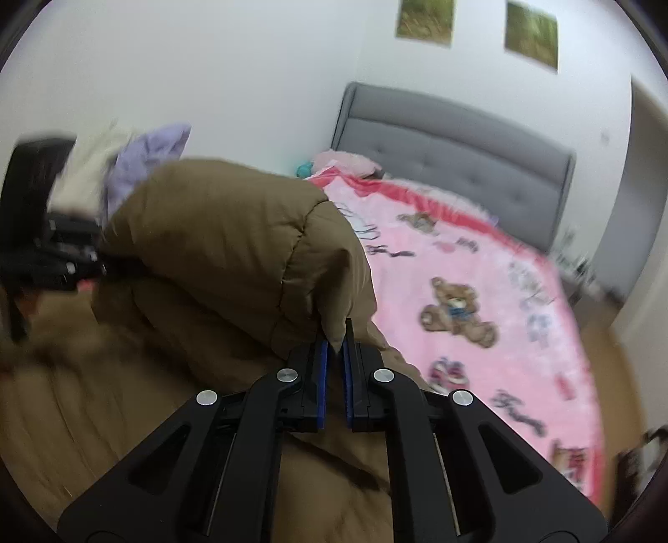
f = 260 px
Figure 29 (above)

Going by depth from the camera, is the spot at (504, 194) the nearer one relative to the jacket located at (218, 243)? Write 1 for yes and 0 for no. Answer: 0
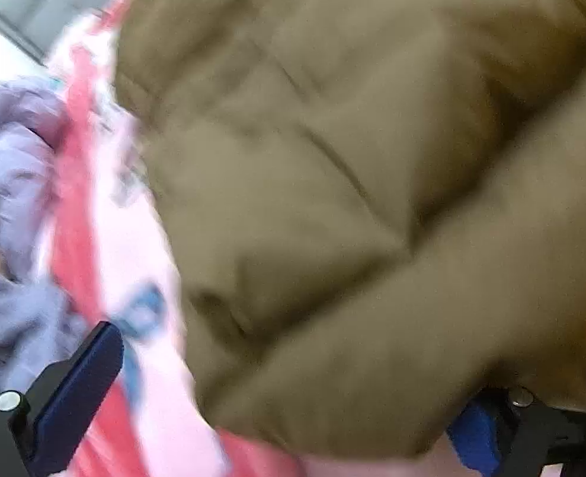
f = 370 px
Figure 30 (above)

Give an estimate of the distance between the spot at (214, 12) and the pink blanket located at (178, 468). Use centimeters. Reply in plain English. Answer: The spot at (214, 12) and the pink blanket located at (178, 468) sit about 32.4 centimeters from each other.
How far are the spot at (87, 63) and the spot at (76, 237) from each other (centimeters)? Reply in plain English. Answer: In the real scene, the spot at (87, 63) and the spot at (76, 237) are separated by 86.9 centimeters, point to point.
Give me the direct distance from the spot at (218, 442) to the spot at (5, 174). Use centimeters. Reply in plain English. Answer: The segment joining the spot at (218, 442) and the spot at (5, 174) has a length of 52.8 centimeters.
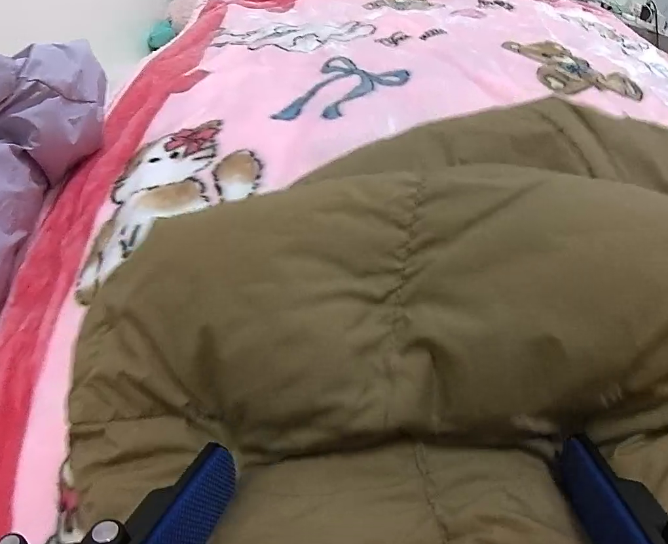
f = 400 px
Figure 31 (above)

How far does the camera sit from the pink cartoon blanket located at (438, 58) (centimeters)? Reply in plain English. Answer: The z-distance from the camera to the pink cartoon blanket located at (438, 58) is 50.9 centimeters.
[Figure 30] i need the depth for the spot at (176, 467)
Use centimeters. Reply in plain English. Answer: In camera coordinates, the spot at (176, 467) has a depth of 20.3 centimeters.
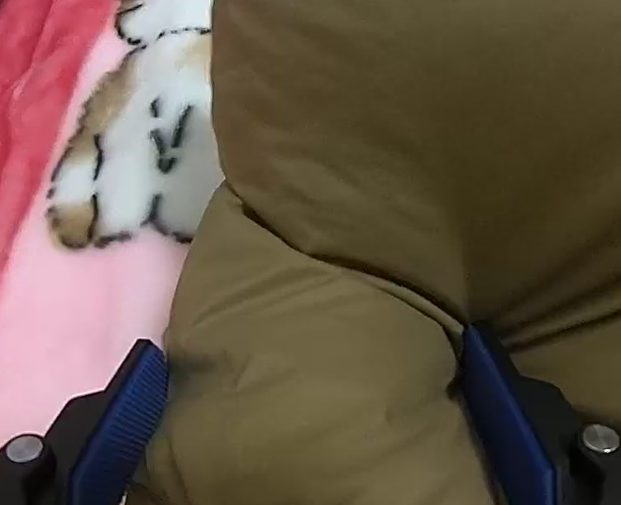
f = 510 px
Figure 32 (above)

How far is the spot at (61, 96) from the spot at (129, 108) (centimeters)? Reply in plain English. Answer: The estimated distance from the spot at (129, 108) to the spot at (61, 96) is 4.7 centimeters.
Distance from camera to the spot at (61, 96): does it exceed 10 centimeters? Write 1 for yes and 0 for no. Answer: 1
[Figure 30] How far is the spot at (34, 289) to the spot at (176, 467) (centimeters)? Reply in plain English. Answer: The estimated distance from the spot at (176, 467) to the spot at (34, 289) is 26.2 centimeters.
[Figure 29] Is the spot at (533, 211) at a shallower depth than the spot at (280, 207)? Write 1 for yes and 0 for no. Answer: 0
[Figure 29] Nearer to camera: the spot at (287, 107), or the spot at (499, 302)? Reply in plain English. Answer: Of the spot at (287, 107) and the spot at (499, 302), the shallower in depth is the spot at (499, 302).
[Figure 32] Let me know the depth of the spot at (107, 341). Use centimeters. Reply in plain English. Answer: The spot at (107, 341) is at a depth of 18.2 centimeters.
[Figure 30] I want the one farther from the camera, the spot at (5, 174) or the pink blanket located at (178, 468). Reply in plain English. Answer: Of the pair the spot at (5, 174) and the pink blanket located at (178, 468), the one farther out is the spot at (5, 174).
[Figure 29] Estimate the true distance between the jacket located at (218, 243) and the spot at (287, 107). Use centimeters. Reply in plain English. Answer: From the jacket located at (218, 243) to the spot at (287, 107) it is 126.3 centimeters.
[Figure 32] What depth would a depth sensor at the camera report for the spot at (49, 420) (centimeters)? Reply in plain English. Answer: The distance from the camera to the spot at (49, 420) is 16.7 centimeters.
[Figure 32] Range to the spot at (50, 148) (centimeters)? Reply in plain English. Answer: Along the camera's viewing axis, the spot at (50, 148) is 22.7 centimeters out.
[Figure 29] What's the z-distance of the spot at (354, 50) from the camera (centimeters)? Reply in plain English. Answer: Measured from the camera, the spot at (354, 50) is 127.7 centimeters away.
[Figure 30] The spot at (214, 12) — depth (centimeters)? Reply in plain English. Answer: The spot at (214, 12) appears at a camera distance of 22.8 centimeters.
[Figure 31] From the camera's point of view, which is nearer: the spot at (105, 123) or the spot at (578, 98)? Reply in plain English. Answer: The nearer to the camera, of the spot at (105, 123) and the spot at (578, 98), is the spot at (578, 98).
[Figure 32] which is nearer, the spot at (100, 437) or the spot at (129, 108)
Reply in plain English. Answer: When the spot at (100, 437) and the spot at (129, 108) are compared by distance to the camera, the closer is the spot at (100, 437).
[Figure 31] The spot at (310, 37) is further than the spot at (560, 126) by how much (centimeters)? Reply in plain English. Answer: With the spot at (560, 126) set to zero depth, the spot at (310, 37) sits at 51.4 centimeters.
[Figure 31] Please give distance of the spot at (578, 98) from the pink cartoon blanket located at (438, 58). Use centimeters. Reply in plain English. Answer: distance from the spot at (578, 98) to the pink cartoon blanket located at (438, 58) is roughly 20.2 centimeters
